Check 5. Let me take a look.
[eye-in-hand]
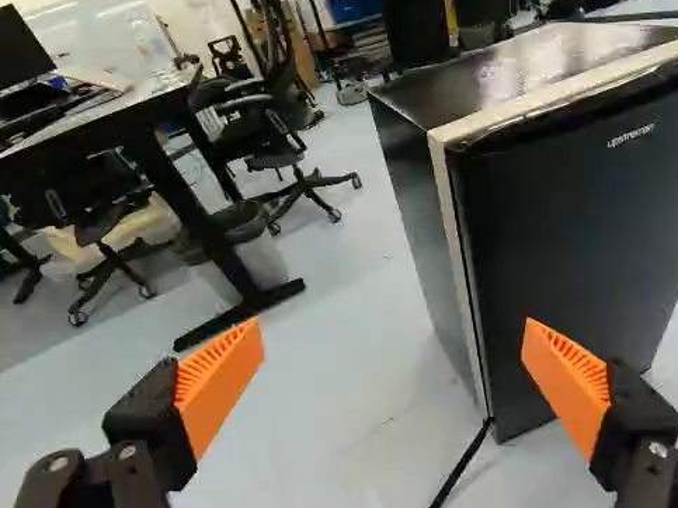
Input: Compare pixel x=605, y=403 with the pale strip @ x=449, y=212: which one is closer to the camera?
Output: pixel x=605, y=403
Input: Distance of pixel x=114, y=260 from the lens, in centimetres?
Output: roughly 206.4 cm
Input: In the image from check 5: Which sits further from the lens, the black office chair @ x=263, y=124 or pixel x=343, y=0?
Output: pixel x=343, y=0
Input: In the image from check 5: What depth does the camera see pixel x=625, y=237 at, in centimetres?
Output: roughly 46.6 cm
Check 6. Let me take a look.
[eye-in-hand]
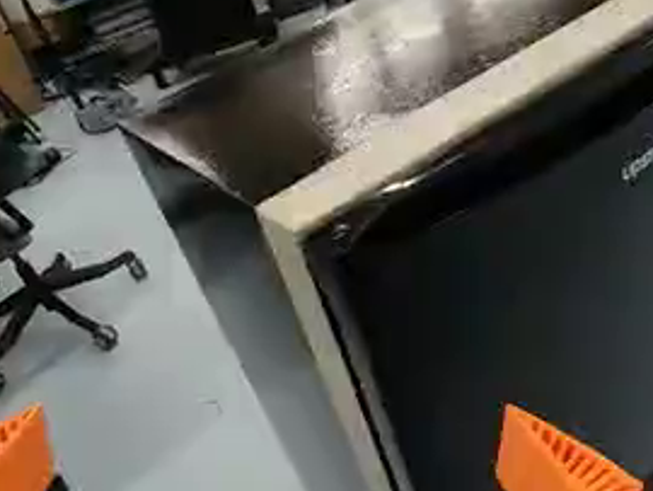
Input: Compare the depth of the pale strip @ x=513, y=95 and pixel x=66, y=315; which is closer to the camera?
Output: the pale strip @ x=513, y=95
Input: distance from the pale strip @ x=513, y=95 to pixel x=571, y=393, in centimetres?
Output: roughly 22.3 cm
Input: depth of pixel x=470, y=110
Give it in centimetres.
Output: roughly 36.4 cm
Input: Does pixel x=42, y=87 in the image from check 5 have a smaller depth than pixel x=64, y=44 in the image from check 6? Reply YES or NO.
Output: YES
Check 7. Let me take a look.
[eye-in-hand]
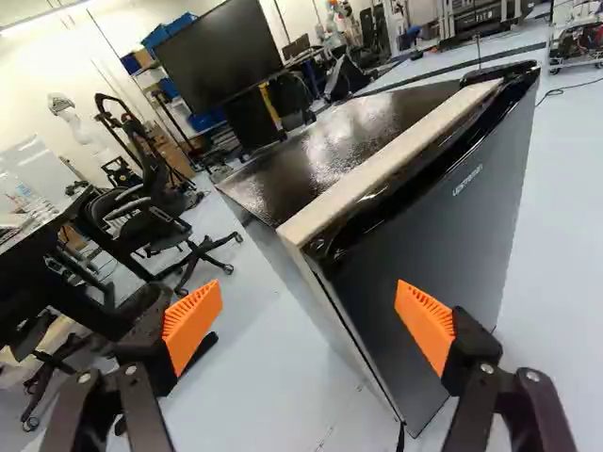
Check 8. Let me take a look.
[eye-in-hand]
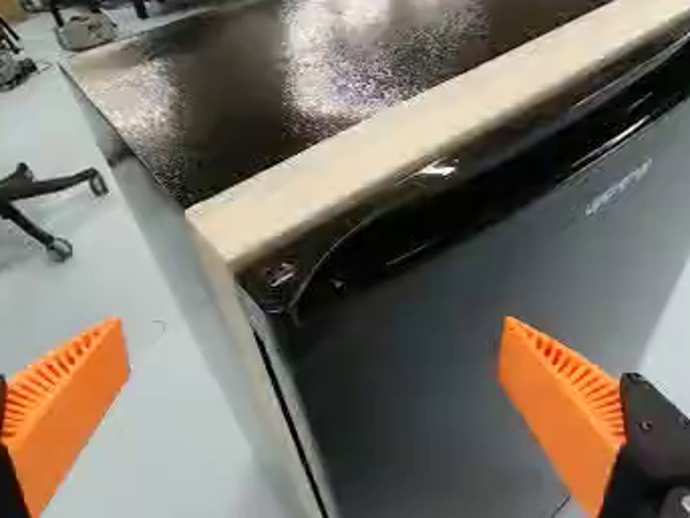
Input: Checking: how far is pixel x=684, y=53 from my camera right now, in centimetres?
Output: roughly 31.3 cm
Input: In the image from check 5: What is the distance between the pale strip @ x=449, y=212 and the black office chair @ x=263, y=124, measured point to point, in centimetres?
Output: roughly 146.3 cm
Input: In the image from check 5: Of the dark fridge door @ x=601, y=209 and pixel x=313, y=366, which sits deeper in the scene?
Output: pixel x=313, y=366
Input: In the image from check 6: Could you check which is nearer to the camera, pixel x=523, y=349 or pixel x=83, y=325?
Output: pixel x=523, y=349
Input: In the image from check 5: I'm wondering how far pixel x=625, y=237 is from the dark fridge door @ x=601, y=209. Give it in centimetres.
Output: roughly 9.9 cm
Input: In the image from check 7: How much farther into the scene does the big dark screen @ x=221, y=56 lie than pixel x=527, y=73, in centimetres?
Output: roughly 274.4 cm
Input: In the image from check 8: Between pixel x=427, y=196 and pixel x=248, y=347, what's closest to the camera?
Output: pixel x=427, y=196
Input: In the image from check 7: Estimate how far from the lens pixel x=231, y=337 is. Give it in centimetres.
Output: roughly 119.4 cm
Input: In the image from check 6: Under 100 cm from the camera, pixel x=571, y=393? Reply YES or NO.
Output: YES
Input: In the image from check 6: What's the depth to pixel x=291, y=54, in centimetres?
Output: roughly 59.3 cm
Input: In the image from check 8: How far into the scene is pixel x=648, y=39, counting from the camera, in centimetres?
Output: roughly 31.1 cm
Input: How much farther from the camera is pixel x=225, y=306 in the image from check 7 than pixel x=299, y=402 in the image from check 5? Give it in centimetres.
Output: 26.2 cm
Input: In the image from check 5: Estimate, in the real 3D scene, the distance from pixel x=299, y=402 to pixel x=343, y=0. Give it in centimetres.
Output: roughly 476.5 cm
